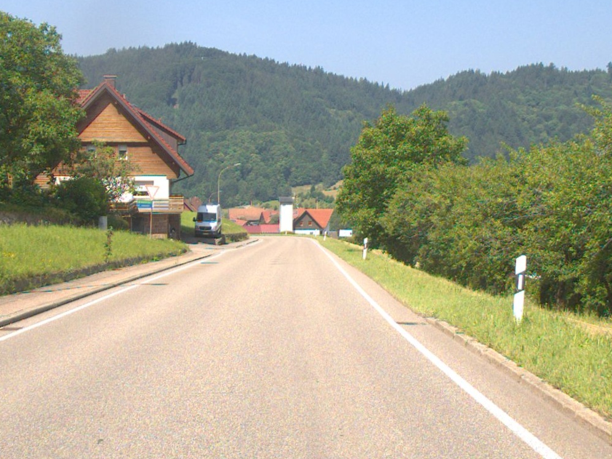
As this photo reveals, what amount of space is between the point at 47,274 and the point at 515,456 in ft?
65.1

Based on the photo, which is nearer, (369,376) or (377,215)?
(369,376)

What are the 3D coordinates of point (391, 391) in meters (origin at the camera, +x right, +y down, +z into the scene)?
(0.81, 1.47, 9.44)

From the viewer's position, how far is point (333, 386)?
9647mm

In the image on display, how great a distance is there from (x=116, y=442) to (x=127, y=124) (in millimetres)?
70556

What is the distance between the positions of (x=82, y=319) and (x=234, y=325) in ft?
9.80

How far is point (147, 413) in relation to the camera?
27.4 feet

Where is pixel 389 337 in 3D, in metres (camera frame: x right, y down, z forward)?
(1.20, 1.49, 14.39)

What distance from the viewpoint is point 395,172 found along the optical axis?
183 ft

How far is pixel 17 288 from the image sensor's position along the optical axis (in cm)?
2204

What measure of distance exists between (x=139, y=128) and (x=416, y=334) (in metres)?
63.5

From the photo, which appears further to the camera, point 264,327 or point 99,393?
point 264,327

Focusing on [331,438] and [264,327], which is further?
[264,327]

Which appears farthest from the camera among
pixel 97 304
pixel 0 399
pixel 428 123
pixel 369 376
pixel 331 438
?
pixel 428 123

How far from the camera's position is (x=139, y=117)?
75.1m

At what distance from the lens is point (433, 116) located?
57.6 m

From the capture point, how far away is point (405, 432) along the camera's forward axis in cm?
754

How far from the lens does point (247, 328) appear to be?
51.0 ft

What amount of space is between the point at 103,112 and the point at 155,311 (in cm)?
5920

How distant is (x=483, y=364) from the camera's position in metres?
11.5

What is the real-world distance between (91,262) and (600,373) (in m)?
23.4

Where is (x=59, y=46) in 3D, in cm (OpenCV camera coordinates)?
(-1382, -979, 5537)

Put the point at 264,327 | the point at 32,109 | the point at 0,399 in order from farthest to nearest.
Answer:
1. the point at 32,109
2. the point at 264,327
3. the point at 0,399
